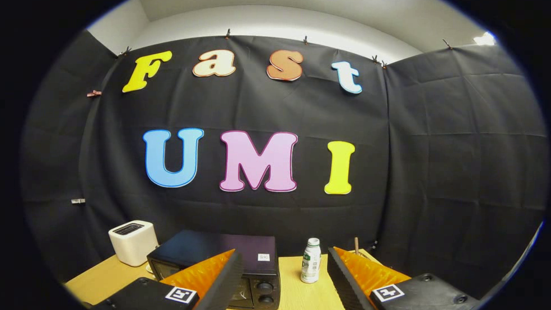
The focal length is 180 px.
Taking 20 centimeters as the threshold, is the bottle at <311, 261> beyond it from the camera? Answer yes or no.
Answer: Yes.
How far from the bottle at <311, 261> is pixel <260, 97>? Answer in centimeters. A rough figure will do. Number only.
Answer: 86
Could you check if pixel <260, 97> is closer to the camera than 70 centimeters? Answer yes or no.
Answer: No.
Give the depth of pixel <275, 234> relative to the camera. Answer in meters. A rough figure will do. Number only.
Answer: 0.82
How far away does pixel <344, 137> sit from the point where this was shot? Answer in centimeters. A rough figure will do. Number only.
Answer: 94
